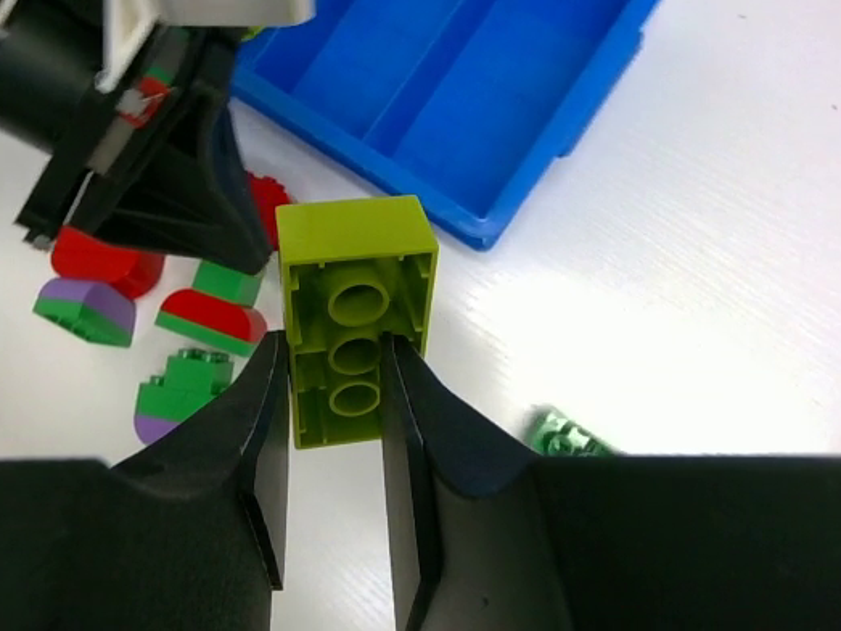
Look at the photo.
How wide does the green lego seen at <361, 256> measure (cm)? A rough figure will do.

3

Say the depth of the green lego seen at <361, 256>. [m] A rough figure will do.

0.12

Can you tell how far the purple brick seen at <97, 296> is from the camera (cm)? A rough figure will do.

39

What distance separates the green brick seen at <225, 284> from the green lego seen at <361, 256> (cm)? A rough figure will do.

27

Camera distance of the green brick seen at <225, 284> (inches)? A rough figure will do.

15

